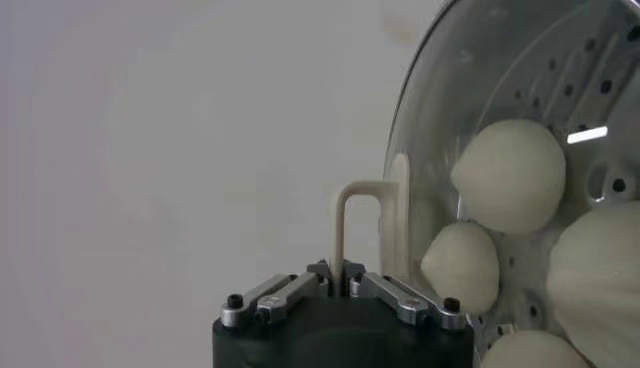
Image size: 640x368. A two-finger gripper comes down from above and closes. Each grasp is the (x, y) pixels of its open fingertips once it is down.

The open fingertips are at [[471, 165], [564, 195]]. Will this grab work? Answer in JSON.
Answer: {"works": false, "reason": "blocked"}

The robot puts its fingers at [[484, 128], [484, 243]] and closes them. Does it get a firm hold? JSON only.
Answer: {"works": false, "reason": "slips"}

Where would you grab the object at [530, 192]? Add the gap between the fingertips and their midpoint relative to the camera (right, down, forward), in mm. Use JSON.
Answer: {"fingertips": [[485, 231], [537, 111]], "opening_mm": 89, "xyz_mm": [125, -6, 219]}

